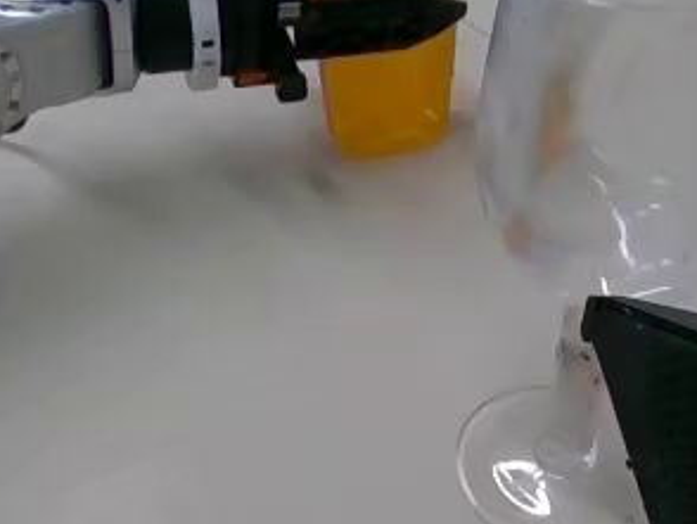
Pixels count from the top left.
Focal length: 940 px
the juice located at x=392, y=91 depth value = 420 mm.
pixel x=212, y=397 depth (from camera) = 340 mm.
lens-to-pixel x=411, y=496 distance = 309 mm.
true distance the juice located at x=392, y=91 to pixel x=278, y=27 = 63 mm.
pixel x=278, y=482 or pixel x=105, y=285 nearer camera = Pixel x=278, y=482.
